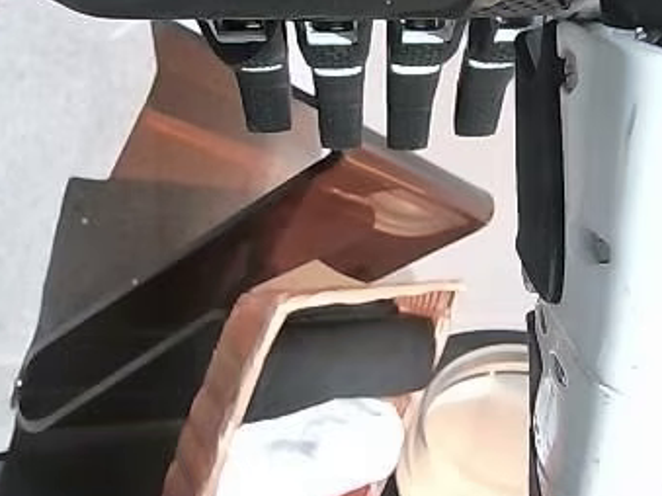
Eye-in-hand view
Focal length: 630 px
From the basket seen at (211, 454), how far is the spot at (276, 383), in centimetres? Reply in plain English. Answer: Measured point to point, the basket seen at (211, 454) and the spot at (276, 383) are 7.2 cm apart.
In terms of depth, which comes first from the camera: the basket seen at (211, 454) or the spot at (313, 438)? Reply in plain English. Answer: Of the two, the basket seen at (211, 454) and the spot at (313, 438), the one nearest the camera is the basket seen at (211, 454).
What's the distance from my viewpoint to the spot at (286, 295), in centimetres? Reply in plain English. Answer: The camera sees the spot at (286, 295) at a depth of 46.7 cm.
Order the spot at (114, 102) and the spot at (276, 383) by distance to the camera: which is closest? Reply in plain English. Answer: Weighing the spot at (114, 102) against the spot at (276, 383) for camera distance, the nearer is the spot at (276, 383).
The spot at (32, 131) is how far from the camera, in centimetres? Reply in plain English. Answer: The camera is separated from the spot at (32, 131) by 65.2 cm.
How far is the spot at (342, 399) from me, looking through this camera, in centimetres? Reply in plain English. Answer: The distance between the lens and the spot at (342, 399) is 61.7 cm.
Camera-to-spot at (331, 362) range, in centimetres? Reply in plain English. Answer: The camera's distance to the spot at (331, 362) comes out to 56.0 cm.
